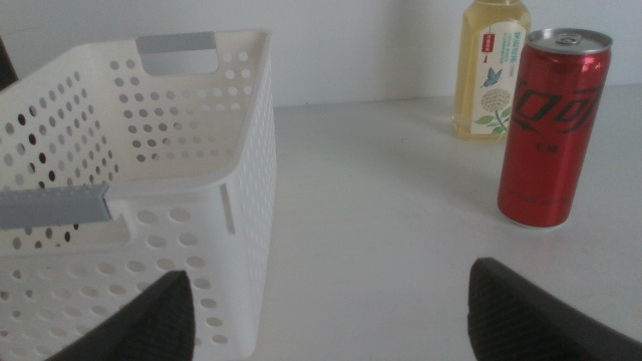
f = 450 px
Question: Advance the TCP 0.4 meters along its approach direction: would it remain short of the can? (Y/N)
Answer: N

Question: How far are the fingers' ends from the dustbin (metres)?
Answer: around 0.407 meters

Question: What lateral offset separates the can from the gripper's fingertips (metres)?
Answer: 0.154 meters to the right

